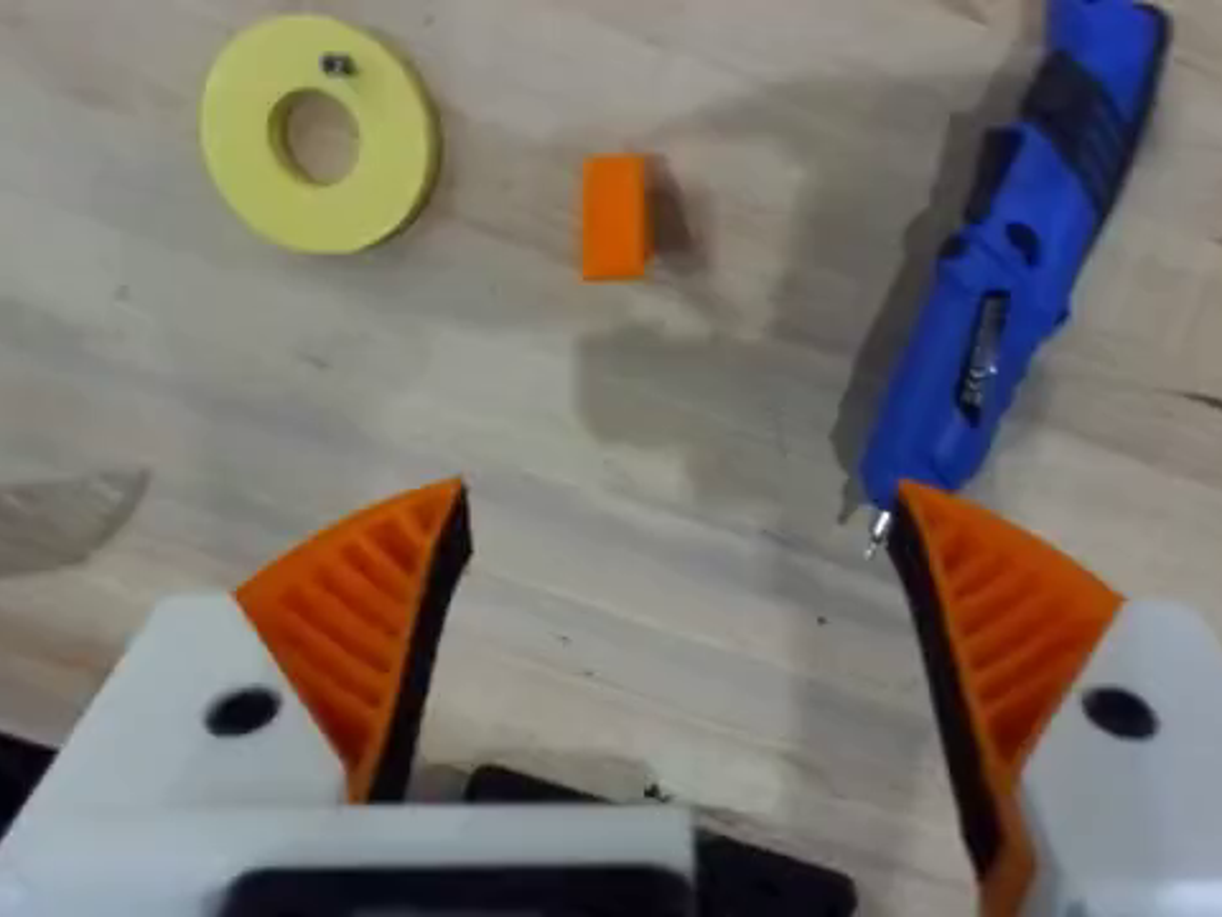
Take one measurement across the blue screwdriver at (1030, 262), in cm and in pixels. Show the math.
True span ≈ 4.7 cm
Opposite edges: (954, 231), (1072, 280)
Span in pixels = √((1072 - 954)² + (280 - 231)²) = 128 px
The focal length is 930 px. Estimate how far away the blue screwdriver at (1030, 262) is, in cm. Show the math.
Distance = focal length × true span / span in pixels = 930 × 4.7 / 128 = 34.1 cm
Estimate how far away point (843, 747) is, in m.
0.455
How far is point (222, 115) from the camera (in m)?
0.360
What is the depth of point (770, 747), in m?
0.457
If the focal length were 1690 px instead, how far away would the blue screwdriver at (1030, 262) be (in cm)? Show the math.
Distance = focal length × true span / span in pixels = 1690 × 4.7 / 128 = 62.1 cm
